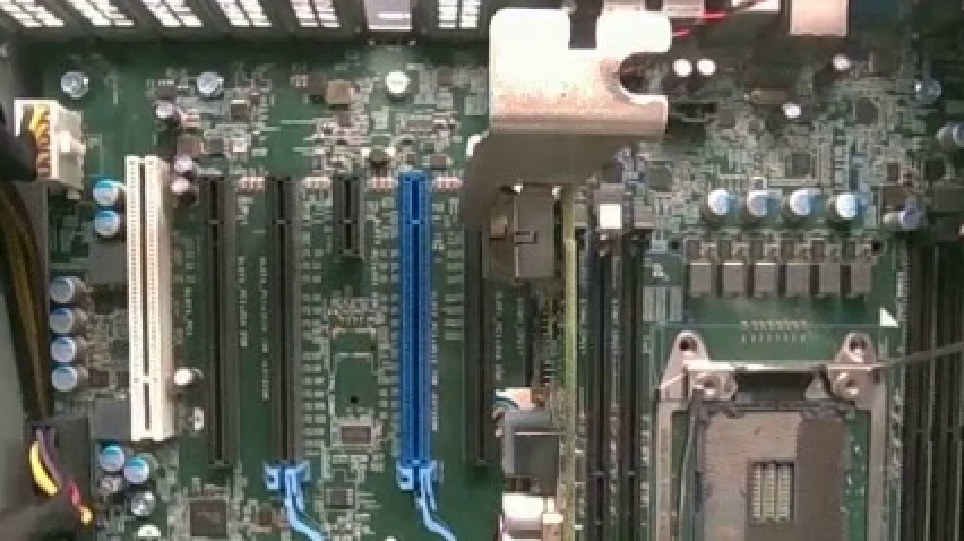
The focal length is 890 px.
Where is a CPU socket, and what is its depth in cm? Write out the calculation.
Pixel: (768, 483)
Endpoints: (655, 488), (885, 488)
Apparent size = 885 - 655 = 230 px
Actual size ~ 7.7 cm
Distance from the camera = focal length * actual size / apparent size = 890 * 7.7 / 230 = 29.8 cm
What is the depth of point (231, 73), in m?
0.28
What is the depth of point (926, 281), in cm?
28.5
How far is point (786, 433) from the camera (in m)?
0.29
